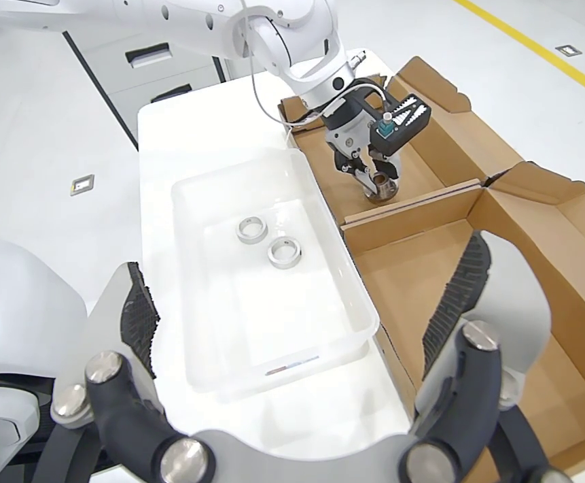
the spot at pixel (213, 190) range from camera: 50.5 centimeters.
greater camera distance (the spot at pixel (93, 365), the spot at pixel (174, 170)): The spot at pixel (174, 170).
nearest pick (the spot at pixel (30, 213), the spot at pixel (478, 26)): The spot at pixel (30, 213).
